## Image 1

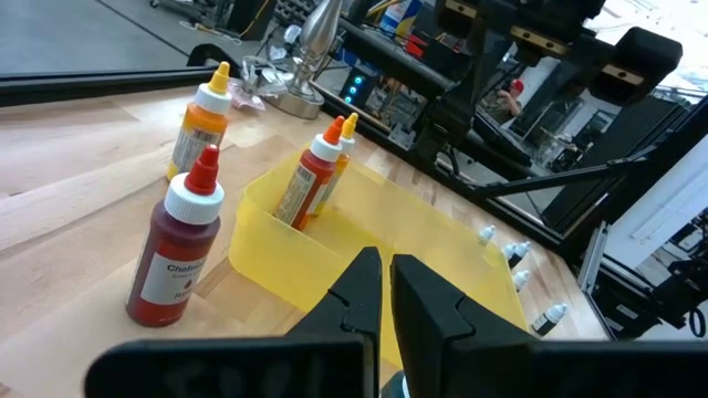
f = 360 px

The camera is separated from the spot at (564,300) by 612 millimetres.
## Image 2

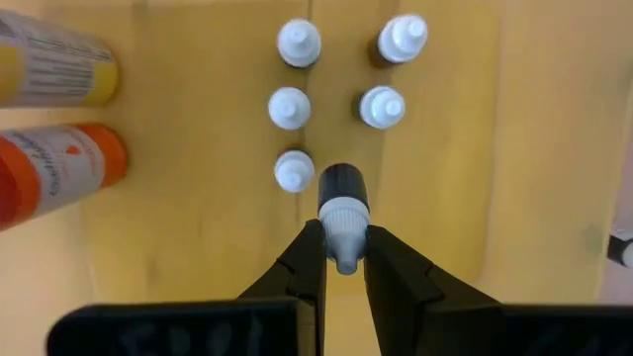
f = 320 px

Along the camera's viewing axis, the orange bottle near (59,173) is 121 millimetres out.
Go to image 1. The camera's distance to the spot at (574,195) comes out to 836 millimetres.
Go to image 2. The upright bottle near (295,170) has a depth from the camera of 131 millimetres.
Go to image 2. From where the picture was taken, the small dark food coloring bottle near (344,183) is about 116 millimetres away.
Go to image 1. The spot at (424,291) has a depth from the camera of 77 millimetres.
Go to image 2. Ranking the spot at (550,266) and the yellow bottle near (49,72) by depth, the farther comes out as the spot at (550,266).
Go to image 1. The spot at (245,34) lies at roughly 3773 millimetres from the camera.
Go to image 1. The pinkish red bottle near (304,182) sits 345 millimetres from the camera.
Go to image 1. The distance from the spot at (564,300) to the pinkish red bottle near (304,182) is 522 millimetres.
